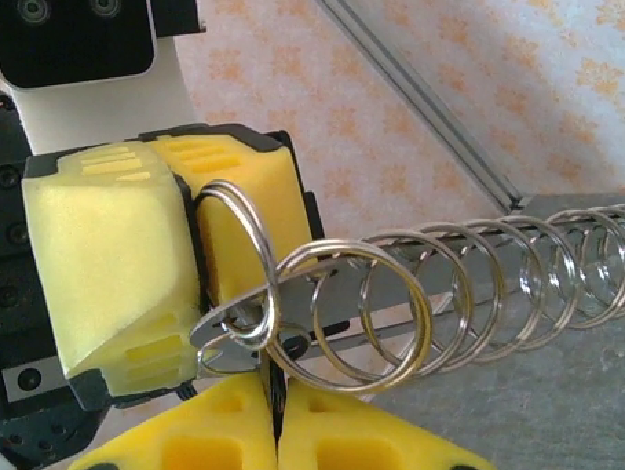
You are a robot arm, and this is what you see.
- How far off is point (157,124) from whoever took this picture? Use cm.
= 15.6
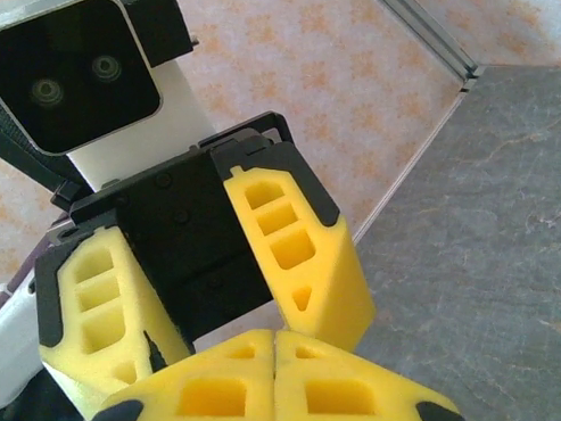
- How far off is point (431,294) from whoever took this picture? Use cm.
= 59.4
